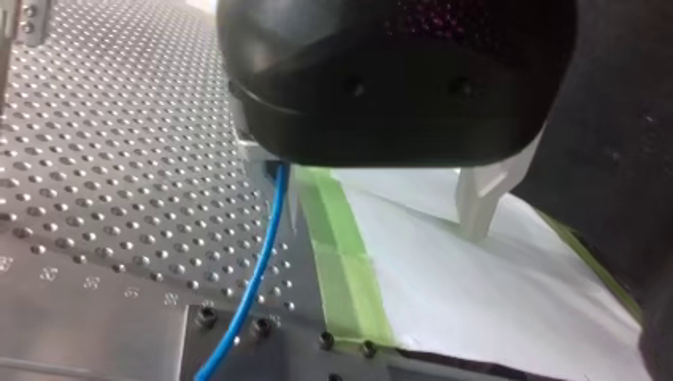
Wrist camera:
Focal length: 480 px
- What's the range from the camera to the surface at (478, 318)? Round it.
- approx. 39 centimeters
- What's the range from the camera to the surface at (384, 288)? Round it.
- approx. 37 centimeters
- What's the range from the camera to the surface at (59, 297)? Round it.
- approx. 23 centimeters
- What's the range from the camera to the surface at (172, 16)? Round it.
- approx. 69 centimeters
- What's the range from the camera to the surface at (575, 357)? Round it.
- approx. 41 centimeters
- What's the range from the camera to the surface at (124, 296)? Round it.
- approx. 25 centimeters
